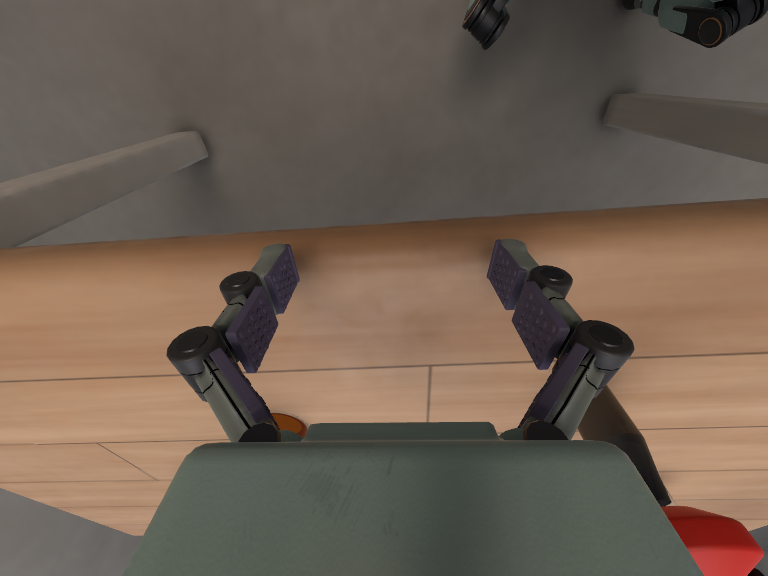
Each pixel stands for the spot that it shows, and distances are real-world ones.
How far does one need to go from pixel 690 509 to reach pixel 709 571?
0.083ft

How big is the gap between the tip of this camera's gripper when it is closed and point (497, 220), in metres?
0.07

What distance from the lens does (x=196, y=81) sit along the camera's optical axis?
0.72 metres

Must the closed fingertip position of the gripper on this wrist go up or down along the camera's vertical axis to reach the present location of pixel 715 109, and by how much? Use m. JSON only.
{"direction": "up", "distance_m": 0.309}

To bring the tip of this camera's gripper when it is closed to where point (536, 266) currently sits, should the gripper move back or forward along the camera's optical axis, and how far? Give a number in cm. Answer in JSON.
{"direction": "back", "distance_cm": 2.5}

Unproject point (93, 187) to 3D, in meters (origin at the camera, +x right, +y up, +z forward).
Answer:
(-0.528, 0.183, 0.499)

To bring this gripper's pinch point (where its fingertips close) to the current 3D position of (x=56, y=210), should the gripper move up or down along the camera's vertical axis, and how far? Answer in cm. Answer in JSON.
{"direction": "up", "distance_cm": 11.2}

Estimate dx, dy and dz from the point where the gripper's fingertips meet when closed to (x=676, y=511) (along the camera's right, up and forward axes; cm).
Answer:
(15.5, -13.5, 1.0)

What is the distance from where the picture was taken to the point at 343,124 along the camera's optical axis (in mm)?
774

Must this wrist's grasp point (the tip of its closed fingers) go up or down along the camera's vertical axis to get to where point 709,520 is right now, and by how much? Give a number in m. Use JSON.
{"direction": "down", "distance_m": 0.131}

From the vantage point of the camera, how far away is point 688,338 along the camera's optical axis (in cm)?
19.5

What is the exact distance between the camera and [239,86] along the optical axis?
2.371 feet

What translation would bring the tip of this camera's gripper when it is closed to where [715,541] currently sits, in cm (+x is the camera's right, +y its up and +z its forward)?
(15.8, -13.6, -0.5)

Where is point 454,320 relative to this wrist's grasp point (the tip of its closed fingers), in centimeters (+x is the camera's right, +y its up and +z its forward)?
(4.3, -3.5, 4.6)

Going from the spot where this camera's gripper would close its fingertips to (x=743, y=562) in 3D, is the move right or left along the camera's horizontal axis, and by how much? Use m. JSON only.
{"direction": "right", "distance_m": 0.171}

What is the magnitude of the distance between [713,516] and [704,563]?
0.02 m

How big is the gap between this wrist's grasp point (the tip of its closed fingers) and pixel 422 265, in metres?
0.03

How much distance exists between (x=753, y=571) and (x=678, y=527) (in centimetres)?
4.9

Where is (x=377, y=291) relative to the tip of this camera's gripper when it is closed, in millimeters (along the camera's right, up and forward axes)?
(-8, -15, 31)

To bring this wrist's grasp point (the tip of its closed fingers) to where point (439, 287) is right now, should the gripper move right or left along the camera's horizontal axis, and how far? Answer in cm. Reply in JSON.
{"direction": "right", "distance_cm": 3.0}
